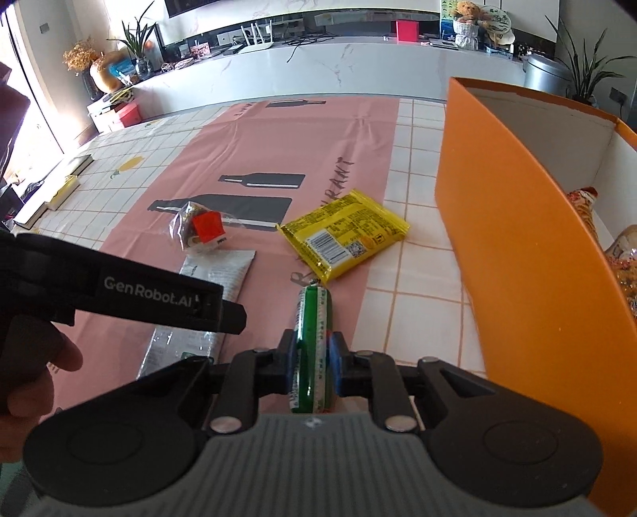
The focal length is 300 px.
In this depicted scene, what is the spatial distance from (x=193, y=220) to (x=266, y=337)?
107 millimetres

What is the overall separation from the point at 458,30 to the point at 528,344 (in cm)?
171.7

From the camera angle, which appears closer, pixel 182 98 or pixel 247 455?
pixel 247 455

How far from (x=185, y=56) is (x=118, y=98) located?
566 mm

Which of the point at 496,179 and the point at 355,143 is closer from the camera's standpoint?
the point at 496,179

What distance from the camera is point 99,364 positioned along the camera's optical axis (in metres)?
0.19

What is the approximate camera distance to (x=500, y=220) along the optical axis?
0.14m

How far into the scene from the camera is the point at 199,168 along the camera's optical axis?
34.0 cm

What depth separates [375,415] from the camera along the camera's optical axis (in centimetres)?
6.0

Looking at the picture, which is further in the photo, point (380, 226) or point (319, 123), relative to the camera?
point (319, 123)

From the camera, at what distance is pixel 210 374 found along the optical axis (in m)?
0.08

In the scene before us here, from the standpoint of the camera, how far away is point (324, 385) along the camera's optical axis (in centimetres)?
12.6

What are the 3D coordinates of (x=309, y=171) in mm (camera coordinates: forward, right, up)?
(299, -6, 100)

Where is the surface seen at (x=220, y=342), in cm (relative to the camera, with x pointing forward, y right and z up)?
(19.0, -6.3, -5.0)

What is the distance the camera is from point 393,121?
0.35 m

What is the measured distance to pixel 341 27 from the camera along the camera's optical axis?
133.1cm

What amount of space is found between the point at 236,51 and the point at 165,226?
1.67 meters

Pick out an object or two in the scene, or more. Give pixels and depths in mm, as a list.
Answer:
- green stick (313, 318): 150 mm
